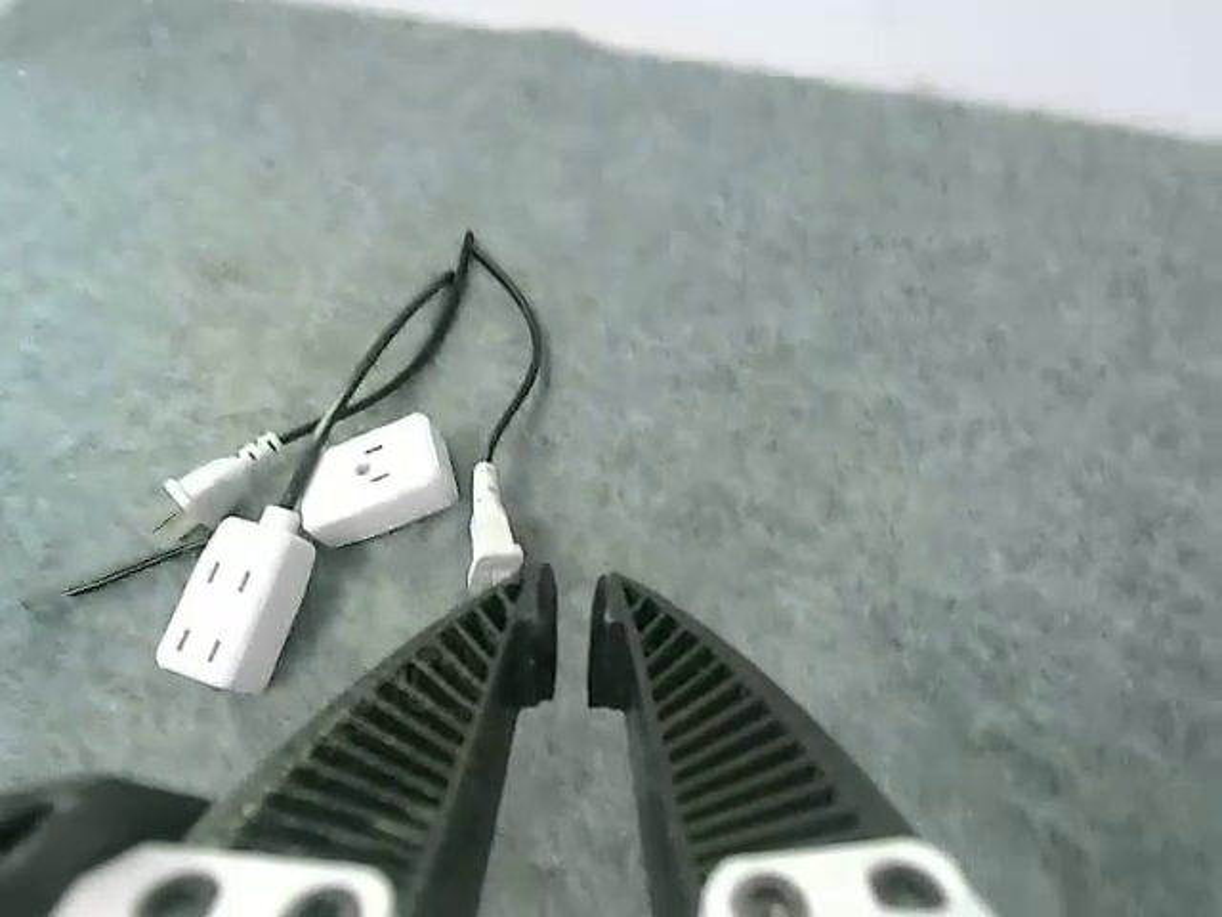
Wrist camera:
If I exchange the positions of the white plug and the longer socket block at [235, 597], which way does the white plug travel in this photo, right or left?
left
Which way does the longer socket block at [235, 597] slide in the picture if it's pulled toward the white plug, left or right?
right
